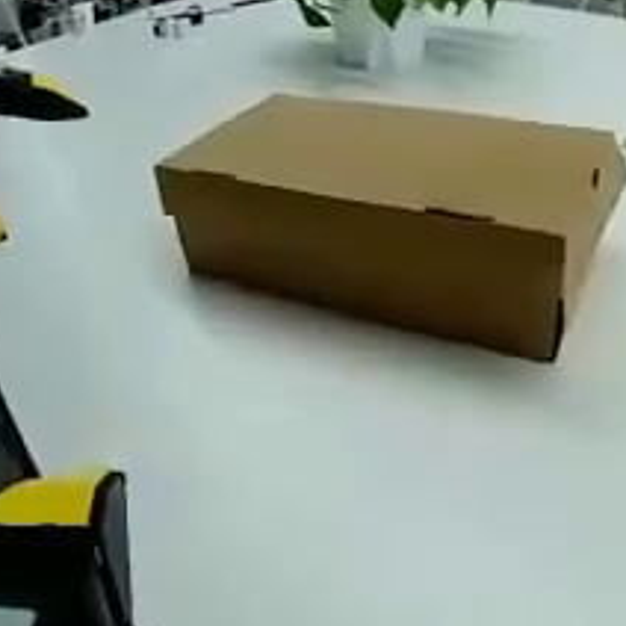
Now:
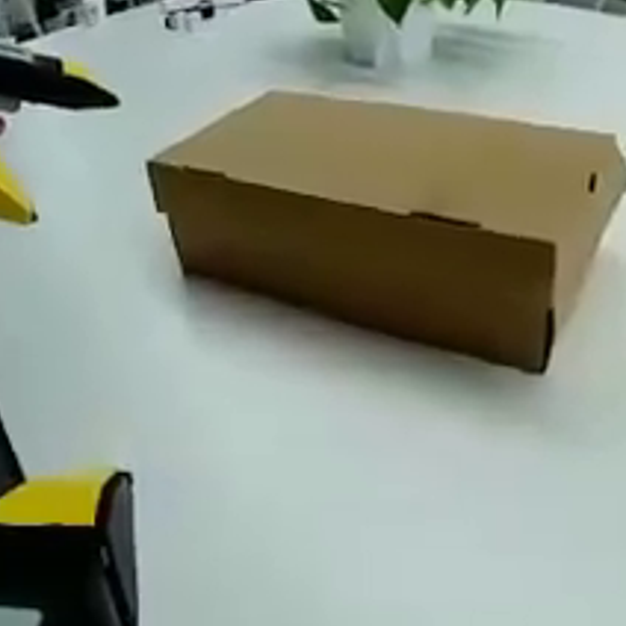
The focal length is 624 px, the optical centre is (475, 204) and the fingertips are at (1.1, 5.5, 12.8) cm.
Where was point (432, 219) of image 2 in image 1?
[445, 215]
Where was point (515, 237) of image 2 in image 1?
[527, 231]
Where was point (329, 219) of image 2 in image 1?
[340, 218]
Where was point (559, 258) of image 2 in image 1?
[567, 251]
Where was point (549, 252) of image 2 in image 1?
[559, 245]
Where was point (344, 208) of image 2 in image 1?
[355, 206]
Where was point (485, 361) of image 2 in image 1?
[496, 353]
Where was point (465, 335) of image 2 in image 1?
[476, 327]
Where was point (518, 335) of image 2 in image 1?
[529, 326]
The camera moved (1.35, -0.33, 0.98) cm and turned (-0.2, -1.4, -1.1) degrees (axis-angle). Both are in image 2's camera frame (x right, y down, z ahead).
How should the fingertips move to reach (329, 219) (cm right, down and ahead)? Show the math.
Same point in image 1: (340, 218)
Lens distortion: small
Corrected for the turn = (340, 218) rotated by (0.2, 1.4, 1.1) degrees = (356, 213)
Shift in x = 356 − 329 = 27 px
Pixels from centre = 356 − 475 = -119 px
Depth = (focal length × move right − pixels from centre × move ahead) / shift = (624 × 1.35 − (-119) × 0.98) / 27 = (842.4 − (-116.62)) / 27 = 959.02 / 27 = 35.5 cm
Right of the camera ≈ -8.5 cm
Down from the camera ≈ 0.9 cm
Offset = (right, down, depth) − fingertips = (-8.5, 0.9, 35.5) − (1.1, 5.5, 12.8) = (-9.6, -4.6, 22.7) cm
Would the fingertips close on that exact spot? no
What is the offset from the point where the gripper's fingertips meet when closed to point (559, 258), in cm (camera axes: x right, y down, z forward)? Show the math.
Same point in image 1: (567, 251)
Lens distortion: small
Corrected for the turn = (567, 251) rotated by (0.2, 1.4, 1.1) degrees = (582, 251)
Shift in x = 582 − 559 = 23 px
Pixels from centre = 582 − 475 = 107 px
Depth = (focal length × move right − pixels from centre × move ahead) / shift = (624 × 1.35 − 107 × 0.98) / 23 = (842.4 − 104.86) / 23 = 737.54 / 23 = 32.1 cm
Right of the camera = (x − centre x) × depth / focal length = (559 − 475) × 32.1 / 624 = 4.3 cm
Down from the camera = (y − centre y) × depth / focal length = (258 − 204) × 32.1 / 624 = 2.8 cm
Offset = (right, down, depth) − fingertips = (4.3, 2.8, 32.1) − (1.1, 5.5, 12.8) = (3.2, -2.7, 19.3) cm
Would the fingertips close on that exact spot? no
